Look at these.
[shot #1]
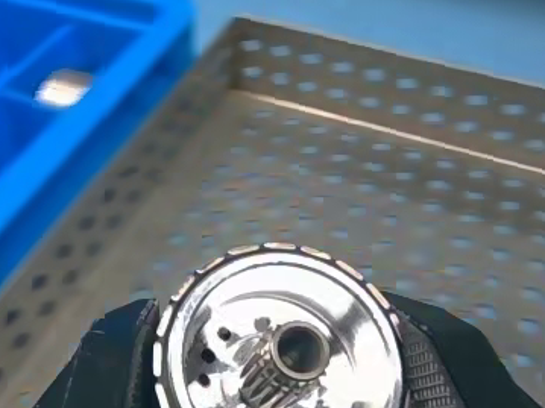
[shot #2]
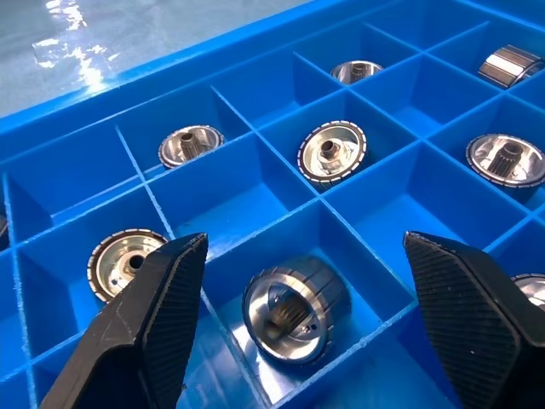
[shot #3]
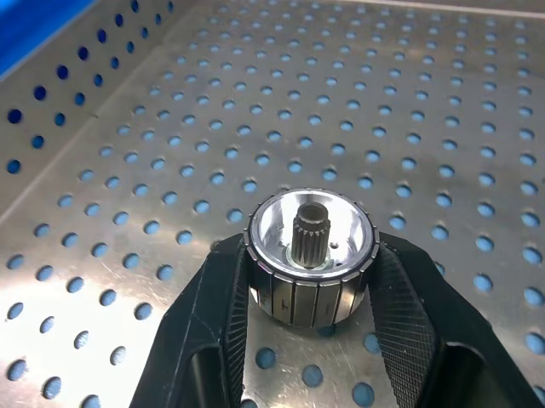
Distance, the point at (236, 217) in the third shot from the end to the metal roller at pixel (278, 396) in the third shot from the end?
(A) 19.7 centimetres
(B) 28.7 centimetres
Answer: A
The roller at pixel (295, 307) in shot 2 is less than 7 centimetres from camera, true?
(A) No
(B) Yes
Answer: A
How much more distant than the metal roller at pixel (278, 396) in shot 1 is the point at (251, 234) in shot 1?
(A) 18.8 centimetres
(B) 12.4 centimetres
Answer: A
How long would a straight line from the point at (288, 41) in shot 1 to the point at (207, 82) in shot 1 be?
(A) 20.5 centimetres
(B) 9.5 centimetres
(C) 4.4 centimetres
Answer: C
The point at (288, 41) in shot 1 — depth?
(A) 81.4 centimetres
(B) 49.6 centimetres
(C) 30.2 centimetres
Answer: C
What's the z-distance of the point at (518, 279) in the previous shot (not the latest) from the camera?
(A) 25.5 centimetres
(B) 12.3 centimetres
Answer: B
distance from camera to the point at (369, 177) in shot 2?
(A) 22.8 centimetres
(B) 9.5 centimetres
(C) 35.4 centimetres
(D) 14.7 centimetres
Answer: D
